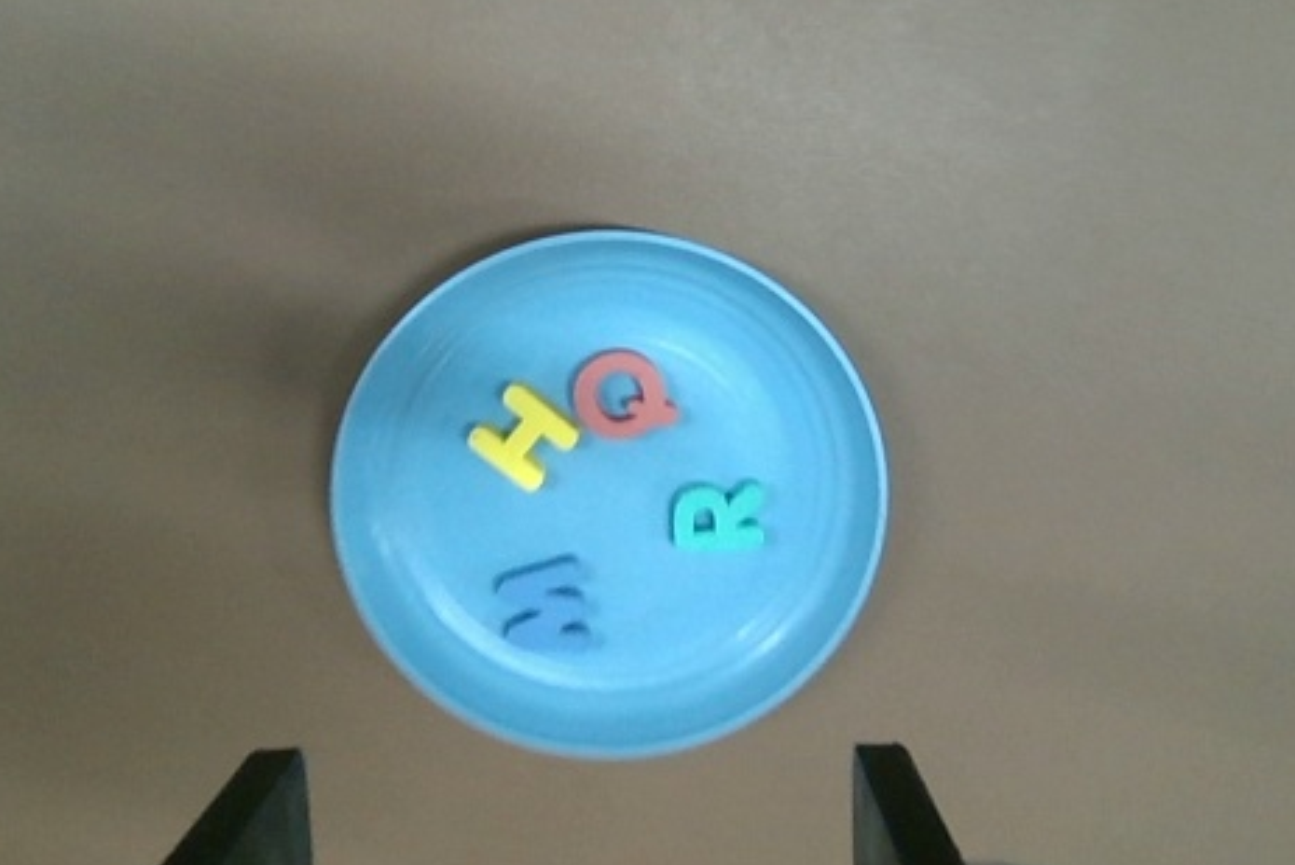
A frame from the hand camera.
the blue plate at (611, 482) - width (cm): 19.7
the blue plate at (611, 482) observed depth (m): 0.402
